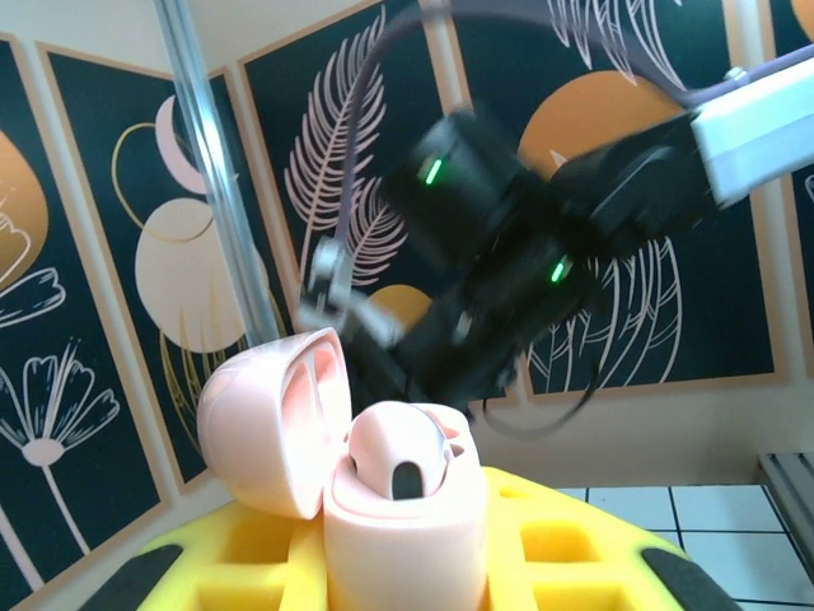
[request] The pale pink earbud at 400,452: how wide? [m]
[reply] 0.014 m
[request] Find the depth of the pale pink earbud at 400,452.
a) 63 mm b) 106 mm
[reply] a) 63 mm
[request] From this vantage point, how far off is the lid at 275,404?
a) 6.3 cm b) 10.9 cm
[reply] a) 6.3 cm
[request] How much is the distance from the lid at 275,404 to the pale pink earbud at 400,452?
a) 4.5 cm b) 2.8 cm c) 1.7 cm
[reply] c) 1.7 cm
